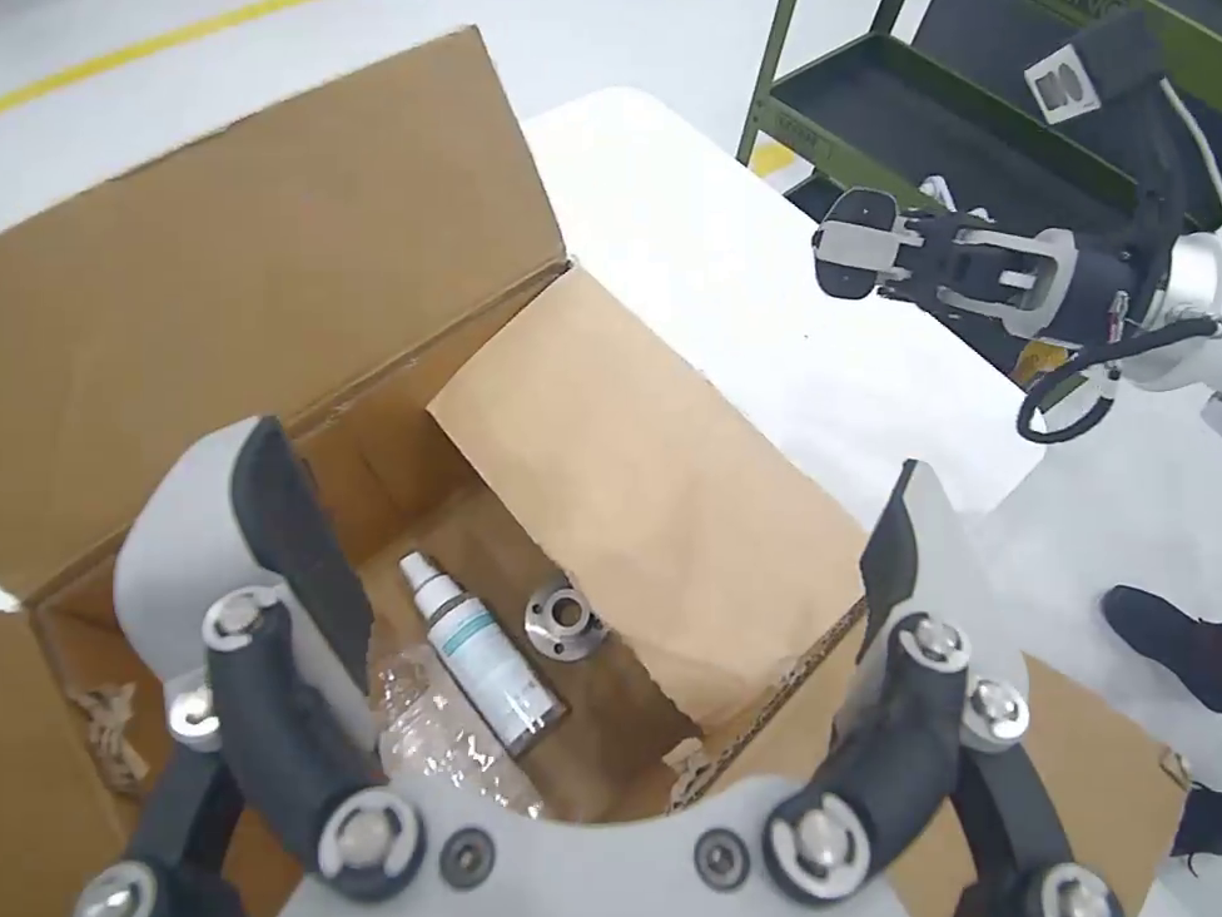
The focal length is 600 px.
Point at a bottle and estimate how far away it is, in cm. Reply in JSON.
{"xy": [481, 658], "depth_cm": 35.4}
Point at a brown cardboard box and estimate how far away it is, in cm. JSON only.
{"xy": [353, 263], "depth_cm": 28.2}
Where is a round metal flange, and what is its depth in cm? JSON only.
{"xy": [559, 621], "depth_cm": 39.0}
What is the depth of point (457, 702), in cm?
36.8
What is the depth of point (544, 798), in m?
0.35
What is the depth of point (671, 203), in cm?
61.1
